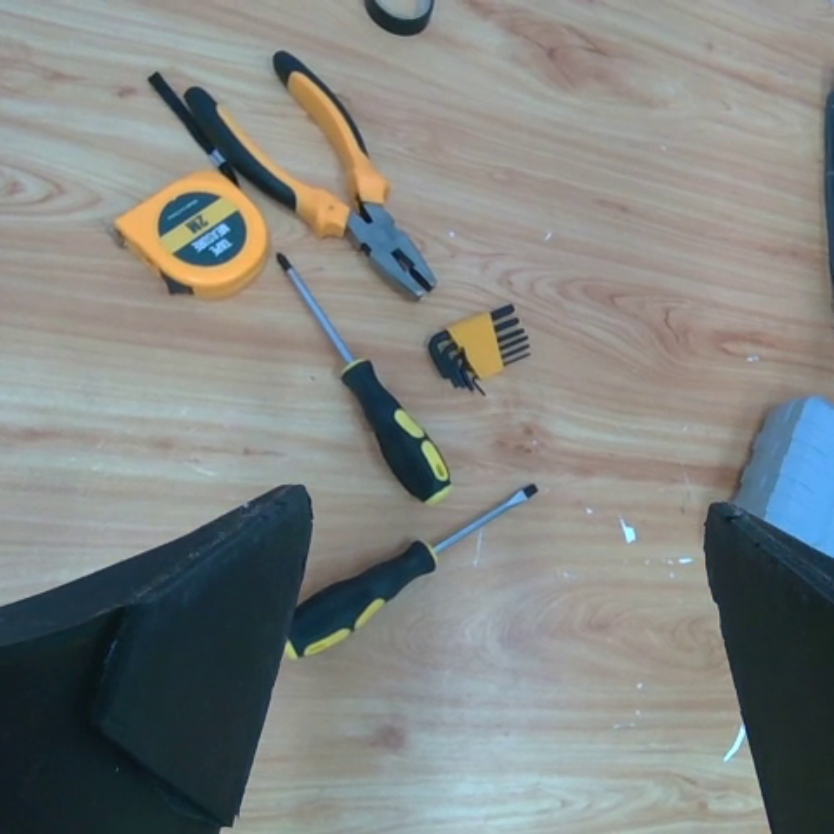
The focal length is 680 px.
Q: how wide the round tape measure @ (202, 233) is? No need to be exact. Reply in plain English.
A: A grasp on the round tape measure @ (202, 233) requires a jaw opening of about 6 centimeters.
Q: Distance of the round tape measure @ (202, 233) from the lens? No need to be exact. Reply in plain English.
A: The round tape measure @ (202, 233) has a depth from the camera of 34 centimeters.
